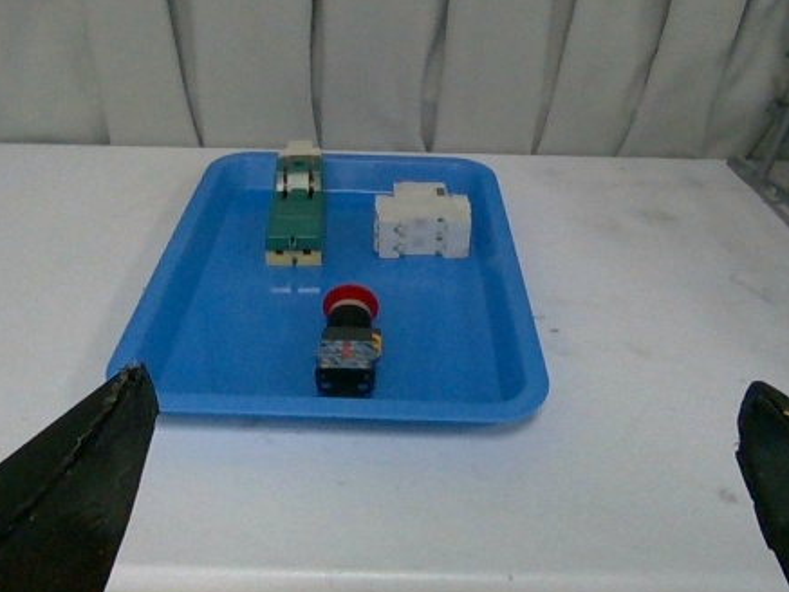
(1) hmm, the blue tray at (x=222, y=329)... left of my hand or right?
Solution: left
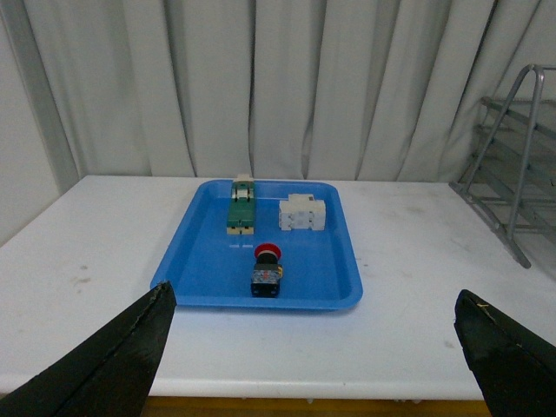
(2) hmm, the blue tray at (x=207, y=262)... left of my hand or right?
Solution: left
